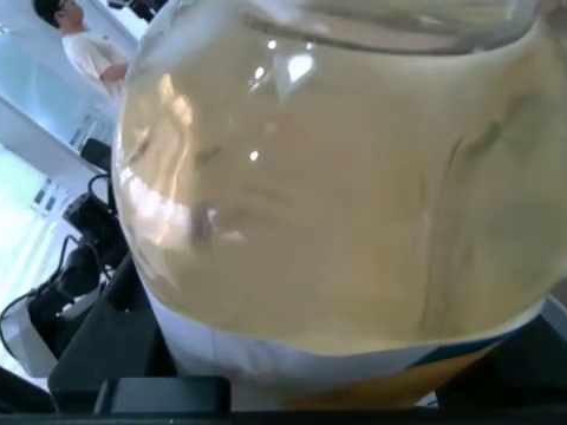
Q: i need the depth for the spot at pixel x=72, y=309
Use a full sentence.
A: The estimated depth of the spot at pixel x=72, y=309 from the camera is 590 mm.
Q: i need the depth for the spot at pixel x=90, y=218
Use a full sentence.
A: The estimated depth of the spot at pixel x=90, y=218 from the camera is 558 mm.
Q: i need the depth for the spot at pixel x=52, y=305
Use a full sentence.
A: The estimated depth of the spot at pixel x=52, y=305 from the camera is 578 mm.
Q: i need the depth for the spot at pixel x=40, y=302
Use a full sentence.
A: The estimated depth of the spot at pixel x=40, y=302 from the camera is 572 mm.
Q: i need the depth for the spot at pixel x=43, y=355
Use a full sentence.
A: The estimated depth of the spot at pixel x=43, y=355 from the camera is 564 mm.
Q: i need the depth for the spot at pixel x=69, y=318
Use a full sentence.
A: The estimated depth of the spot at pixel x=69, y=318 from the camera is 588 mm.
